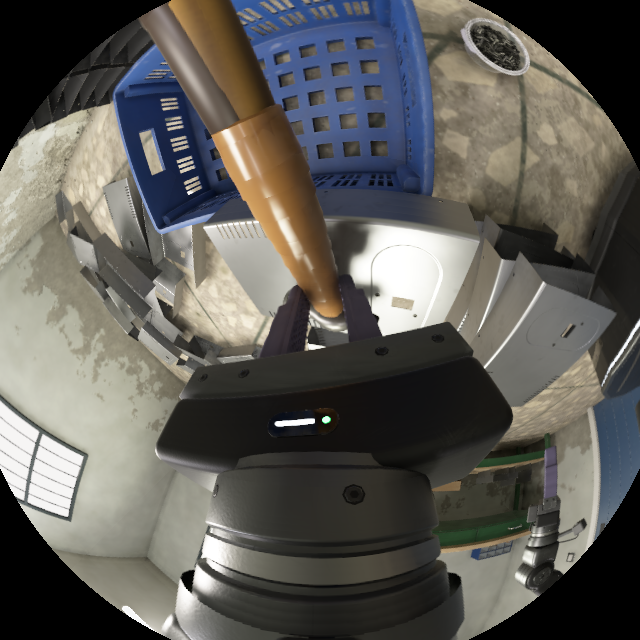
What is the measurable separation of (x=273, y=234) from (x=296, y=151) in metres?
0.048

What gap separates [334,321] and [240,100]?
0.633ft

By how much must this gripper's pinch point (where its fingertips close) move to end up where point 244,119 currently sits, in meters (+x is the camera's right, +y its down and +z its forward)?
(-0.031, -0.048, -0.135)

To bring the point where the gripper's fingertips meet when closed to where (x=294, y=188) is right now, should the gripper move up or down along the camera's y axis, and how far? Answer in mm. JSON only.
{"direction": "up", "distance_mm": 33}

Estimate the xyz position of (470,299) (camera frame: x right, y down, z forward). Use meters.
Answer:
(0.243, -0.033, 0.283)

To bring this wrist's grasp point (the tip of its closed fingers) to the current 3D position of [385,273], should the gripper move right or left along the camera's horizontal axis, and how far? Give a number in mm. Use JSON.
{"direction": "right", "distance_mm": 56}

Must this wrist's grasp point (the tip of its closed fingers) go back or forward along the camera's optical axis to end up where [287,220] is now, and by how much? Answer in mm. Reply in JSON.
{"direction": "back", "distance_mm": 89}

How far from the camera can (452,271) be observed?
0.149 meters

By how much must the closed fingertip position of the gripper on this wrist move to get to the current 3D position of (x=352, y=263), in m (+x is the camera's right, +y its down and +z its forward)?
(0.026, -0.027, 0.003)

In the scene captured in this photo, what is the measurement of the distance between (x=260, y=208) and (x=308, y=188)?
0.081ft

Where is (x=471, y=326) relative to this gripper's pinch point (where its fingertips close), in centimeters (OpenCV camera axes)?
(23.3, 3.4, 8.9)

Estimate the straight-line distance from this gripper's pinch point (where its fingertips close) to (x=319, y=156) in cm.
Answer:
26.2

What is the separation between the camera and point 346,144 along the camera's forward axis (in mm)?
255

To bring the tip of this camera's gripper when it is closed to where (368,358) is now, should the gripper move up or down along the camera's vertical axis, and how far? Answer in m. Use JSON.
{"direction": "down", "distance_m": 0.037}

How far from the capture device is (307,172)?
7.9 cm

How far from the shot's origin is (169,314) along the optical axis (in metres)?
0.856

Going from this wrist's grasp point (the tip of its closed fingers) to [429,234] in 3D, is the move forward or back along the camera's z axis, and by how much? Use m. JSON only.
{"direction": "back", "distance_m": 0.053}

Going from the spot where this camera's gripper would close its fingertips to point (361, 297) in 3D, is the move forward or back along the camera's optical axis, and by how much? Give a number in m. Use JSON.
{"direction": "back", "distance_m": 0.054}

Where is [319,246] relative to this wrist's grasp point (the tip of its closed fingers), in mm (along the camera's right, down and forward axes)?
(-4, -18, -66)

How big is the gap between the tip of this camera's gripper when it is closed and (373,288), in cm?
5.6
